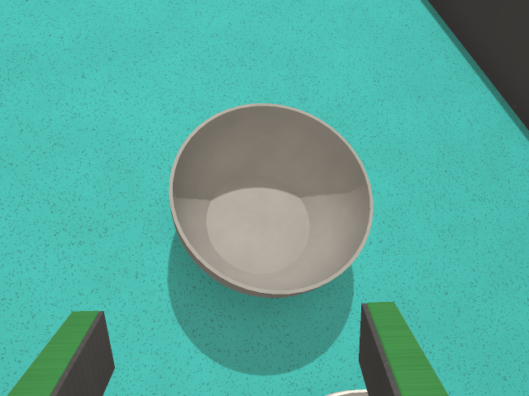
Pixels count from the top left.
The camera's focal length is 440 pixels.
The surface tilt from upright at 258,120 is 8°.
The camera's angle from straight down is 25°.
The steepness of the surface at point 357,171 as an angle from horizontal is 87°.
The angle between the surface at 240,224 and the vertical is 90°.
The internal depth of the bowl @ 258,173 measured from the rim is 79 mm.
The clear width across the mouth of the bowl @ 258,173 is 168 mm.
